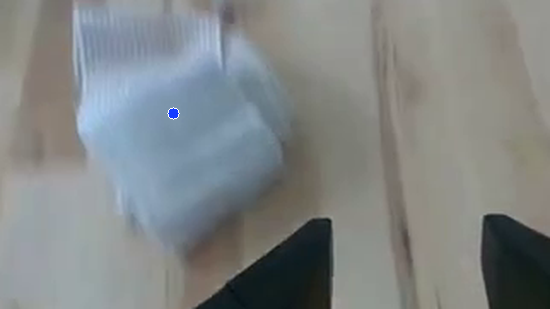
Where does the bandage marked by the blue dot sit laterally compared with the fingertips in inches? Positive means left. 3.9
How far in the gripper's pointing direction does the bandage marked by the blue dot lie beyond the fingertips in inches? 6.4
